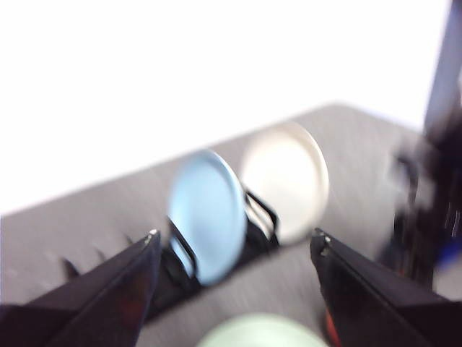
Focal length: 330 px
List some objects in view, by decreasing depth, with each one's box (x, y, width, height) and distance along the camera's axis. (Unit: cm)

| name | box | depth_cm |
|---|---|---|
| white plate | [240, 122, 89, 122] | 62.0 |
| light blue plate | [169, 150, 77, 136] | 55.9 |
| red object | [326, 309, 15, 38] | 44.3 |

